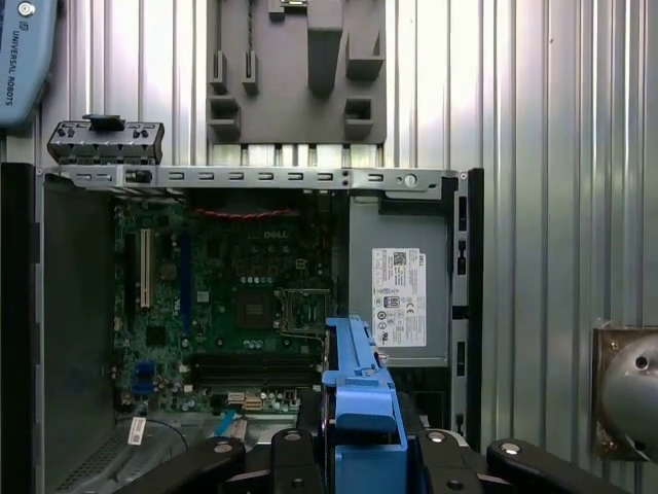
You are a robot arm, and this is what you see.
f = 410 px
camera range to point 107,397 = 441 mm
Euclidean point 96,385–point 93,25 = 404 mm
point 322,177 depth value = 302 mm
